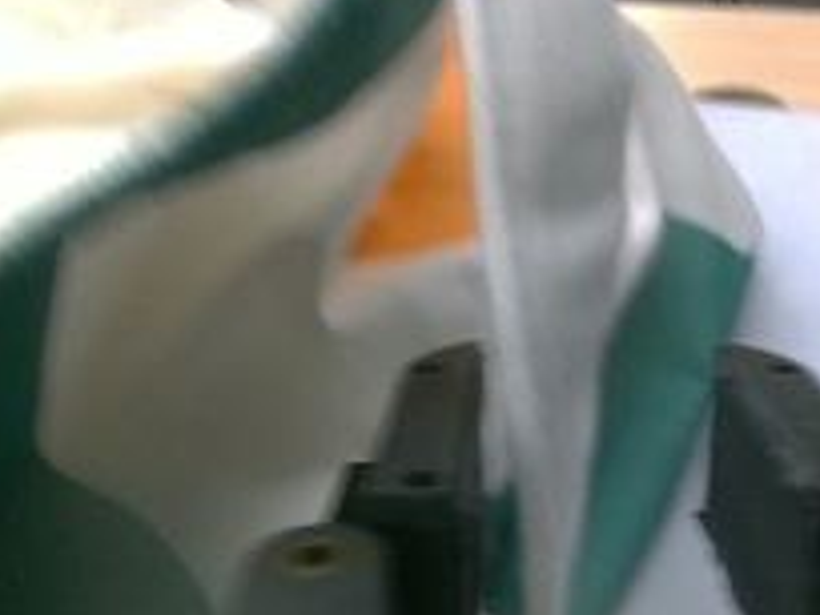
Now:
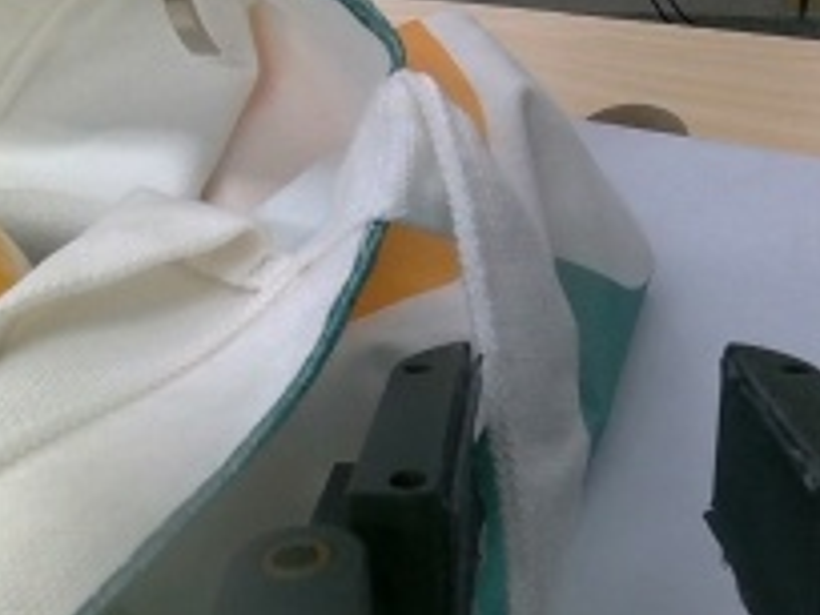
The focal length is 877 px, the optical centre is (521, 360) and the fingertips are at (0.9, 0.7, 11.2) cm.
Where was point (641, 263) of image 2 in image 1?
[750, 224]
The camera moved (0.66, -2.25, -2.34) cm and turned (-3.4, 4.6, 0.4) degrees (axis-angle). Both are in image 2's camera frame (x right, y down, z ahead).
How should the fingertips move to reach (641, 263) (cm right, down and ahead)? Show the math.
Same point in image 1: (750, 224)
Lens distortion: small
Corrected for the turn = (750, 224) rotated by (3.4, -4.6, -0.4) degrees = (677, 172)
Shift in y = 172 - 263 = -91 px
Pixels from centre = 172 - 360 = -188 px
Depth = (focal length * move down - pixels from centre * move ahead) / shift = (877 * (-2.25) - (-188) * (-2.34)) / (-91) = (-1973.25 - 439.92) / (-91) = -2413.17 / (-91) = 26.5 cm
Right of the camera = (x - centre x) * depth / focal length = (641 - 521) * 26.5 / 877 = 3.6 cm
Down from the camera = (y - centre y) * depth / focal length = (263 - 360) * 26.5 / 877 = -2.9 cm
From the fingertips = (right, down, depth) - fingertips = (3.6, -2.9, 26.5) - (0.9, 0.7, 11.2) = (2.7, -3.6, 15.3) cm
Would the fingertips close on that exact spot? no
